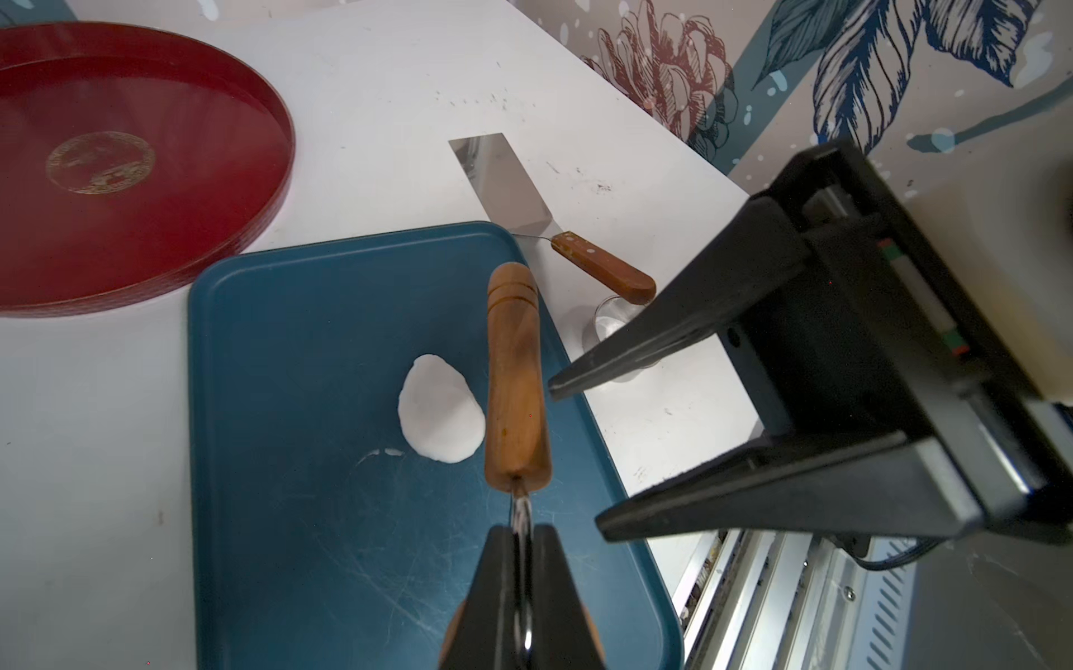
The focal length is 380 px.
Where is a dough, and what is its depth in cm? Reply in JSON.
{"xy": [441, 415], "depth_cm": 27.8}
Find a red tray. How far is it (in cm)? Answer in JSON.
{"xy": [279, 175], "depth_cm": 35.8}
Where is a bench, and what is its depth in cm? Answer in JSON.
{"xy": [376, 87], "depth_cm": 45.2}
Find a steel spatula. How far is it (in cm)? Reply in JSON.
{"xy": [506, 185], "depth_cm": 43.1}
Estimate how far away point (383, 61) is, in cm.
47.8
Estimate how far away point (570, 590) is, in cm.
7.1
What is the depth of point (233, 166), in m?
0.352
